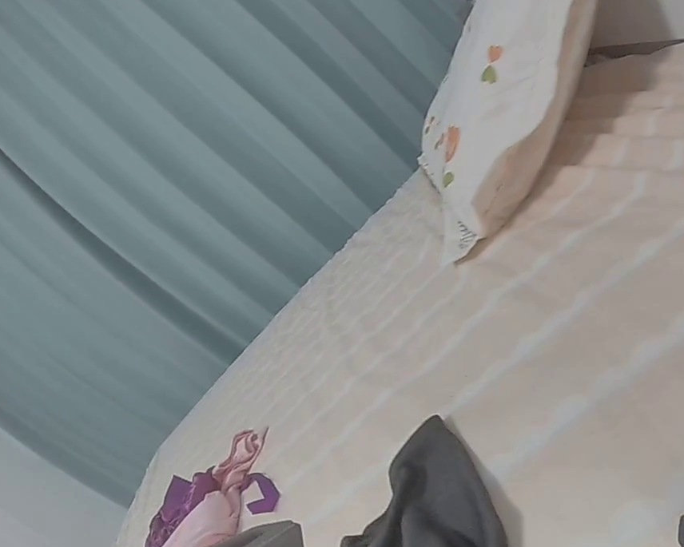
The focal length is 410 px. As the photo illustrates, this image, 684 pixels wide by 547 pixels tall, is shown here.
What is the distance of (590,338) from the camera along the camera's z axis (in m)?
0.222

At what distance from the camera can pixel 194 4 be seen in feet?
4.179

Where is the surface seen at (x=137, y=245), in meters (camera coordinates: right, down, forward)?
(-0.815, -0.118, 1.659)

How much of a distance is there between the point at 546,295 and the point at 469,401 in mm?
102

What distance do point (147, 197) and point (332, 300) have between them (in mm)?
1075

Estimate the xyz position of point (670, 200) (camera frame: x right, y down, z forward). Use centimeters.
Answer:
(23.6, -6.2, 24.2)

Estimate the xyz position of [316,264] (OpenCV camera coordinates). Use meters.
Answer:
(-0.095, -0.033, 1.608)

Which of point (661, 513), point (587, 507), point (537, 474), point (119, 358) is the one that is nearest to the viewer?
point (661, 513)

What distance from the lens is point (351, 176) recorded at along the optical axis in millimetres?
1466

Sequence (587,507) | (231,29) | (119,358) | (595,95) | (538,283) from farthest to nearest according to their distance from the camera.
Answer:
(119,358) → (231,29) → (595,95) → (538,283) → (587,507)

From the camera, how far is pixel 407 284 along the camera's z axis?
547mm

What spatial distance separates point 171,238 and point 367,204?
0.762 meters

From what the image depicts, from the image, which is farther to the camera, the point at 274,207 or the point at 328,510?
the point at 274,207

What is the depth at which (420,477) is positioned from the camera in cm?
24.3

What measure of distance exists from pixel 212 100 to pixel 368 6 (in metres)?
0.587

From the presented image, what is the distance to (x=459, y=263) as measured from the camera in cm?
45.0

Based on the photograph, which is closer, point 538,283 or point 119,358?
point 538,283

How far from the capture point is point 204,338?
180.0cm

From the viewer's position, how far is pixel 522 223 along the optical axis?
1.296ft

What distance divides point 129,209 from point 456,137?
147.7 centimetres

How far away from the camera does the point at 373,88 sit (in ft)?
4.410

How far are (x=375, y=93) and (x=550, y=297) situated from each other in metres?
1.232

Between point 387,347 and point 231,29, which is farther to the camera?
point 231,29
